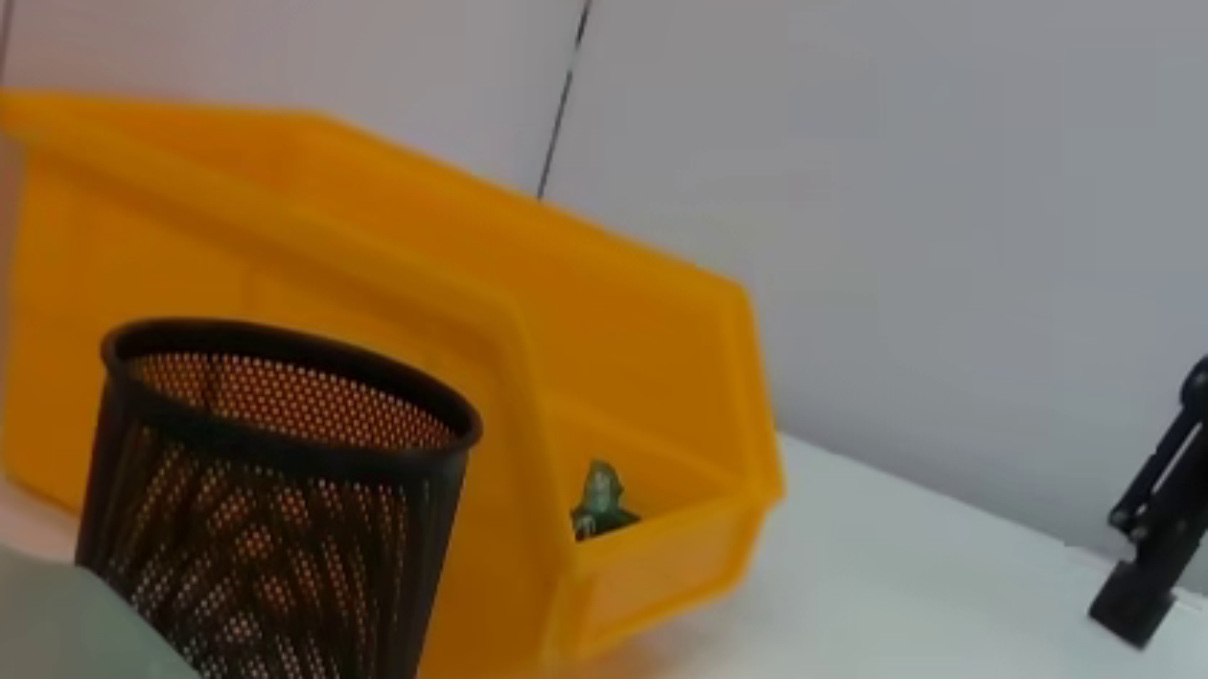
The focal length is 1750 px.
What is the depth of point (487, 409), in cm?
46.5
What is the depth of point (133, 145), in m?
0.50
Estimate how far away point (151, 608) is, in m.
0.38
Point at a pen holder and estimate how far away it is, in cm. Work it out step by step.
Pixel: (268, 576)
Edge pixels: (76, 552), (424, 642)
Span in the image = sqrt((424 - 76)^2 + (642 - 552)^2) = 359 px
Actual span ≈ 7.7 cm
Depth = focal length * actual span / span in the image = 1750 * 7.7 / 359 = 37.5 cm
